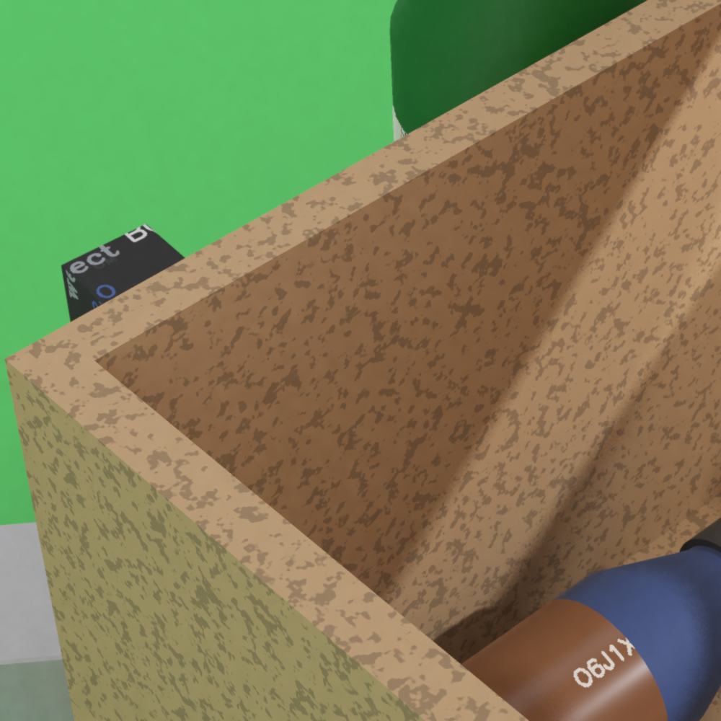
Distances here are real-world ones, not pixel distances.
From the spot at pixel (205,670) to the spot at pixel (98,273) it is 196 millimetres.
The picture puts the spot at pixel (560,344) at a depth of 567 millimetres.
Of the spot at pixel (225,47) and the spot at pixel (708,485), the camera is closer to the spot at pixel (708,485).
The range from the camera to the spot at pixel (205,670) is 457 millimetres.
